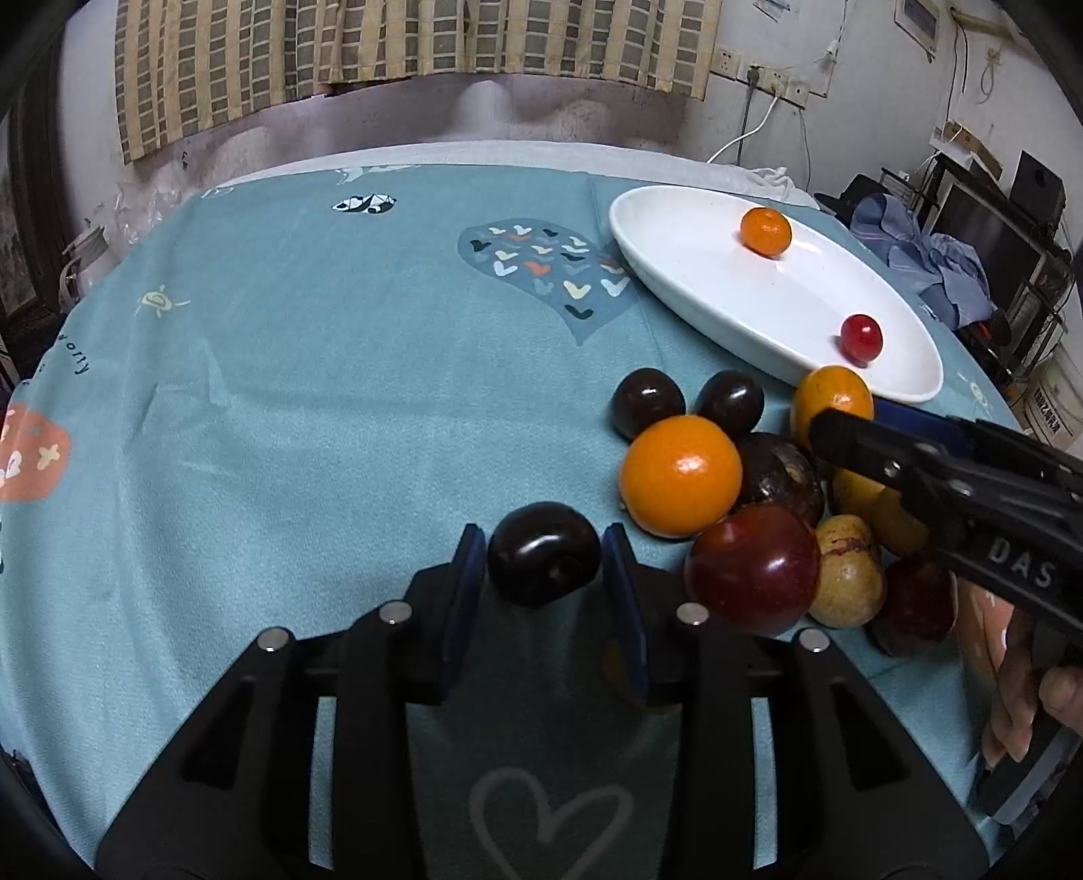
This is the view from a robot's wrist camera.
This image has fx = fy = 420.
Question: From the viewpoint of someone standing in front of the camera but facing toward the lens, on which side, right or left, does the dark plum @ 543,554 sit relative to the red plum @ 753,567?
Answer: right

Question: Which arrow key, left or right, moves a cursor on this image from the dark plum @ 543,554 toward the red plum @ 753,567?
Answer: right

